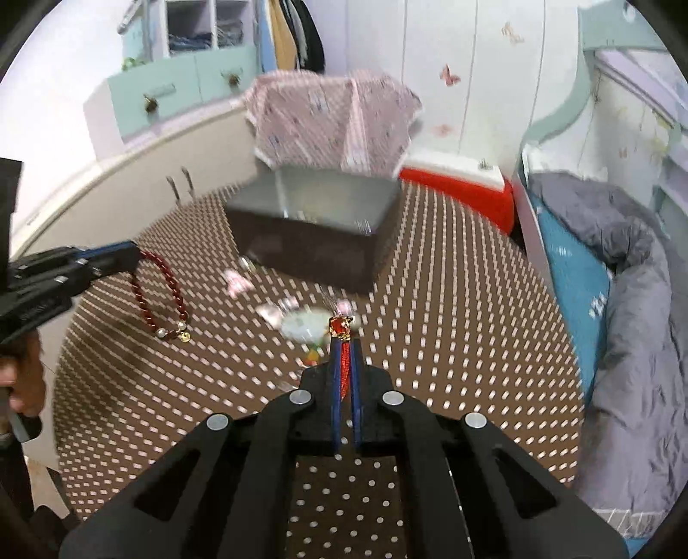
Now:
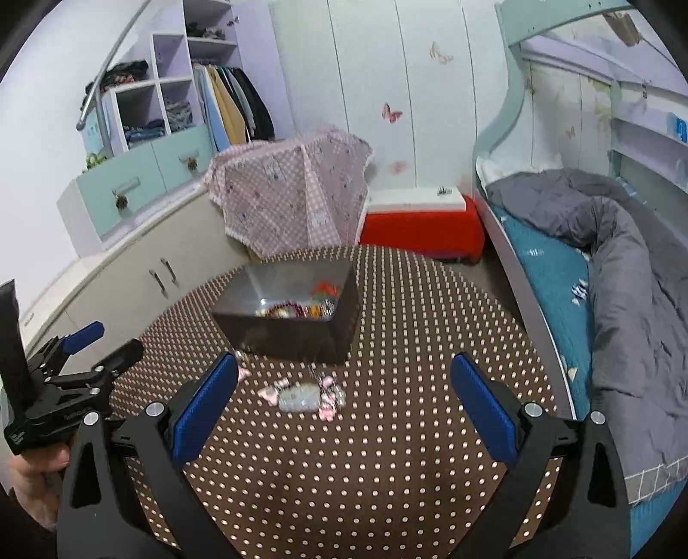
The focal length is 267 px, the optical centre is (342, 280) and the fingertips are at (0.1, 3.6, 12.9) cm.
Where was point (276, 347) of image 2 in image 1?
[289, 263]
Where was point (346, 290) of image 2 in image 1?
[388, 213]
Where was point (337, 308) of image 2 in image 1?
[377, 226]
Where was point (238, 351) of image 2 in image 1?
[243, 258]
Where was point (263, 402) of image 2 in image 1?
[261, 322]
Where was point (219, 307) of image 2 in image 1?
[235, 201]
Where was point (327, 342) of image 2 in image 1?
[355, 265]
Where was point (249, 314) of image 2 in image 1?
[269, 214]
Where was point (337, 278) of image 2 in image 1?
[380, 198]
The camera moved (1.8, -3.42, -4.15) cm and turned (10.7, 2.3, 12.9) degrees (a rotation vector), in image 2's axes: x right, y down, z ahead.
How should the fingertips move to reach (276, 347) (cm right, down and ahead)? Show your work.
Match in image 1: (289, 263)
Lens distortion: too large to triangulate
Estimated depth ≈ 26.3 cm
Right of the camera ≈ -6.8 cm
Down from the camera ≈ 6.9 cm
From the fingertips = (right, down, depth) − fingertips = (-6.8, 6.9, 26.3) − (0.1, 3.6, 12.9) = (-6.9, 3.3, 13.4) cm
Between the fingers? no
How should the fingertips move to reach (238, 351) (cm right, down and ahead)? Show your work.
Match in image 1: (243, 258)
Lens distortion: too large to triangulate
Estimated depth ≈ 28.7 cm
Right of the camera ≈ -12.2 cm
Down from the camera ≈ 8.3 cm
From the fingertips = (right, down, depth) − fingertips = (-12.2, 8.3, 28.7) − (0.1, 3.6, 12.9) = (-12.3, 4.7, 15.8) cm
Between the fingers? no
